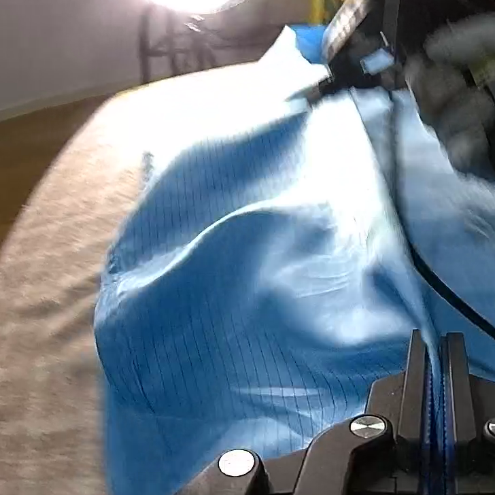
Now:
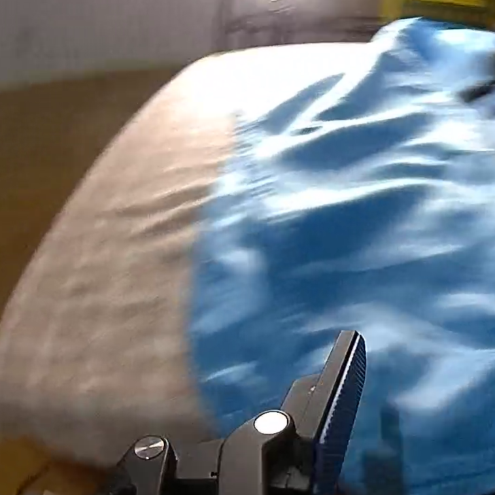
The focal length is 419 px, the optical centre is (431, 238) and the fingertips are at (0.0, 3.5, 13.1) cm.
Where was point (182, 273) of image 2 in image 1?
[92, 392]
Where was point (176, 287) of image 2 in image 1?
[88, 410]
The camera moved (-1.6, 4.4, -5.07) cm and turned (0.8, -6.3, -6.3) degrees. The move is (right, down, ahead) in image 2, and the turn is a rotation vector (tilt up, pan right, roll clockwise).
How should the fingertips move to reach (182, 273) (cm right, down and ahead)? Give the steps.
Same point in image 1: (92, 392)
Lens distortion: too large to triangulate
Depth by eye: about 23.3 cm
Right of the camera: about -16.0 cm
Down from the camera: about 2.2 cm
Offset = (right, down, depth) - fingertips = (-16.0, 2.2, 23.3) - (0.0, 3.5, 13.1) = (-16.0, -1.3, 10.2) cm
Between the fingers? no
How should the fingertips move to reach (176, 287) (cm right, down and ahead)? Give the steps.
Same point in image 1: (88, 410)
Lens distortion: too large to triangulate
Depth by eye: about 22.4 cm
Right of the camera: about -15.9 cm
Down from the camera: about 3.0 cm
Offset = (right, down, depth) - fingertips = (-15.9, 3.0, 22.4) - (0.0, 3.5, 13.1) = (-15.9, -0.5, 9.3) cm
Between the fingers? no
